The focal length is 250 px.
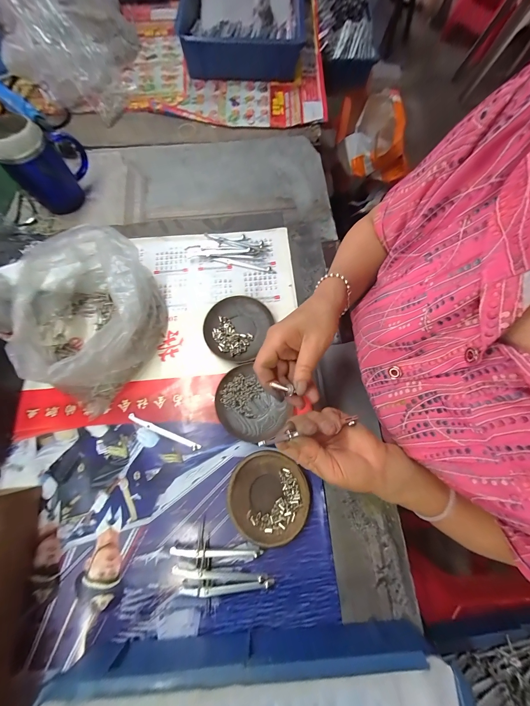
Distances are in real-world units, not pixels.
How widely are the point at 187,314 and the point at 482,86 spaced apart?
2.143m

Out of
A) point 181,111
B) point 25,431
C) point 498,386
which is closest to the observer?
point 498,386

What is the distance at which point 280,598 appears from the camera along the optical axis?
1.074ft

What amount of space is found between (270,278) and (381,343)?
0.806 feet

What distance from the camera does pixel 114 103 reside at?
0.575m

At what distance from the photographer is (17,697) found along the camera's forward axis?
29.1 centimetres

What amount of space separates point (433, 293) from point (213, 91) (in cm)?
72.1

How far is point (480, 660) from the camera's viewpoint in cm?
39.0

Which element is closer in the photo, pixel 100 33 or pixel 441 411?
pixel 441 411

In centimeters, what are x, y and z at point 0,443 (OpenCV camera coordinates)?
(-39.2, 13.5, 37.7)

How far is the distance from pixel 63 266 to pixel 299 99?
629 millimetres

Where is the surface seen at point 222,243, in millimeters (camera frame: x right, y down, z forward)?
(-80, -206, 476)

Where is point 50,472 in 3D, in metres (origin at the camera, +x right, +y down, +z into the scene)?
(-0.311, 0.174, 0.368)

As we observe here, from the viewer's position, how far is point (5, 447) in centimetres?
38.0

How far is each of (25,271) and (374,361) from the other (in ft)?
1.579

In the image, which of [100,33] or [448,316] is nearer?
[448,316]

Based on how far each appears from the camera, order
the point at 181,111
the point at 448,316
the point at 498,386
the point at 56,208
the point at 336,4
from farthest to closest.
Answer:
the point at 336,4
the point at 181,111
the point at 56,208
the point at 448,316
the point at 498,386

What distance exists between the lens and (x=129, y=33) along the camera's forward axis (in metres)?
0.618

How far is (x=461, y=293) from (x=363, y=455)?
17.8 centimetres

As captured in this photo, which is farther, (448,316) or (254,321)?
(254,321)

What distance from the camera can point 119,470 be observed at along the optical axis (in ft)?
1.221

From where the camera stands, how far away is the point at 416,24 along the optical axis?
4.992 ft

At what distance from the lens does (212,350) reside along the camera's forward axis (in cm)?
41.6
